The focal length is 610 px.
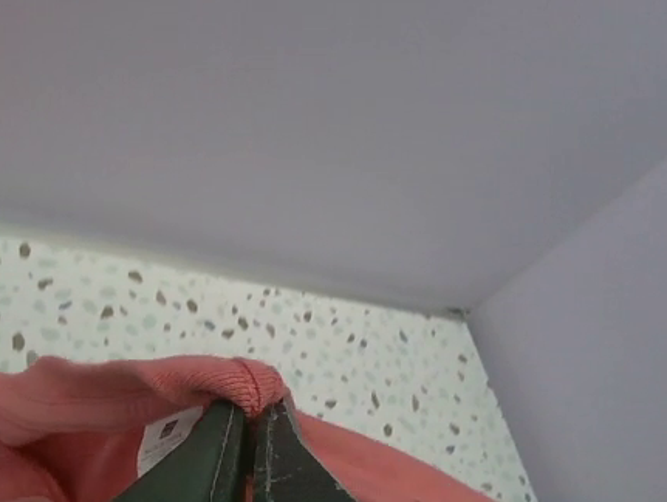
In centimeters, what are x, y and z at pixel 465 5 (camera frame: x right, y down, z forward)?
(12.6, -23.6, 61.5)

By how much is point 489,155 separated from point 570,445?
45.1 cm

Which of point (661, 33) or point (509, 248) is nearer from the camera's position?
point (661, 33)

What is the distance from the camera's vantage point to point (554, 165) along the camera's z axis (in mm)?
838

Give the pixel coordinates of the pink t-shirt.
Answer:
(93,408)

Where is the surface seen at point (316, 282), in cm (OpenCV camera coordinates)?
(-2.6, 4.8, 89.7)

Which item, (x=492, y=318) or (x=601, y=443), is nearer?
(x=601, y=443)

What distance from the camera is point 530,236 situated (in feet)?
3.14

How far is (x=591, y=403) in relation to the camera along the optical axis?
0.89 metres

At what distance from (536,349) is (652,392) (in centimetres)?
19.0

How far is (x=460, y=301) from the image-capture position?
1.07m

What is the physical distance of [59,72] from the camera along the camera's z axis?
0.55 metres

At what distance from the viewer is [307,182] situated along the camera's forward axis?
74.7 centimetres

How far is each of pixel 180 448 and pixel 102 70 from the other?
544mm

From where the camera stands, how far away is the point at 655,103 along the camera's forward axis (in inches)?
31.18

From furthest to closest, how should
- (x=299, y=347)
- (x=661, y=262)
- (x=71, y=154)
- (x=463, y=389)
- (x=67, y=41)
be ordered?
(x=463, y=389) > (x=661, y=262) > (x=299, y=347) > (x=71, y=154) > (x=67, y=41)

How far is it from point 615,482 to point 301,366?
18.51 inches

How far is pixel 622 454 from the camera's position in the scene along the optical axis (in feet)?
2.76
